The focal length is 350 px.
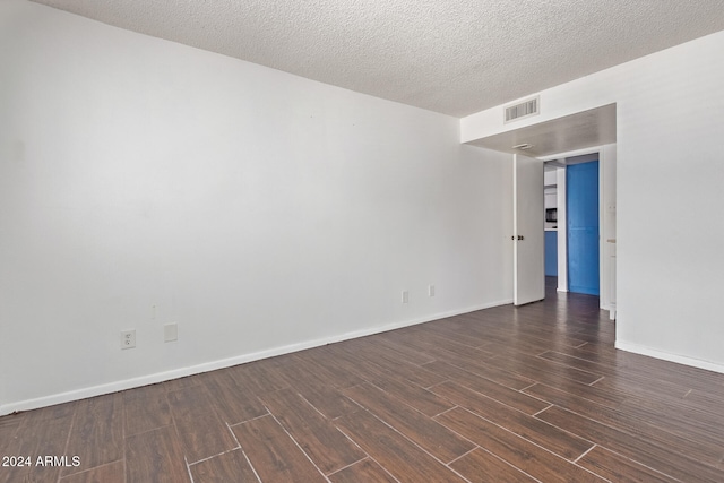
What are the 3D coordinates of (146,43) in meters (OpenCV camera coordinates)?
(-1.55, -1.42, 2.52)

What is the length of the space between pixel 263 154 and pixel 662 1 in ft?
9.62

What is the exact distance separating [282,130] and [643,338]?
3575mm

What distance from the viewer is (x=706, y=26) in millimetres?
2488

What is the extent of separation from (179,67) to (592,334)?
442 cm

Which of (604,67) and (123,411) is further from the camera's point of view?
(604,67)

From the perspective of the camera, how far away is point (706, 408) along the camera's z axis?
2.06 m

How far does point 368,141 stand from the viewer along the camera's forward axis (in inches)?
143

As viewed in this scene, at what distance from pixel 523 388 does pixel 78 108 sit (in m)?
3.48

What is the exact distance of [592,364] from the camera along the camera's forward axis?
274 centimetres

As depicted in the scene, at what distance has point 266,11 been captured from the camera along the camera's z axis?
7.39 feet

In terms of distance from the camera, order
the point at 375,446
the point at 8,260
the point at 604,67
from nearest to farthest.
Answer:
the point at 375,446 → the point at 8,260 → the point at 604,67

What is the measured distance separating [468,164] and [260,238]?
2.92m

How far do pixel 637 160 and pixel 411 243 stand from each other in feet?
7.12

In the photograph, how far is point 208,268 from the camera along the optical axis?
2.76 meters

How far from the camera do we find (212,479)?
5.03 feet

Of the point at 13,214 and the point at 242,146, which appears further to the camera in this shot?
the point at 242,146

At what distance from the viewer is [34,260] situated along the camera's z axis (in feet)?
7.20

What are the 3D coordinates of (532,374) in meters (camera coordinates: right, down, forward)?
(1.24, 0.97, 2.56)

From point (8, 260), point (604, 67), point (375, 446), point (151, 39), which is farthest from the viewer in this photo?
point (604, 67)

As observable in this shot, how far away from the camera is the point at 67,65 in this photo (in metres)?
2.28

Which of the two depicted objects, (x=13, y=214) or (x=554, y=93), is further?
(x=554, y=93)

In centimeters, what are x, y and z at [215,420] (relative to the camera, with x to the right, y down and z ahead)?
(-84, 103, 202)
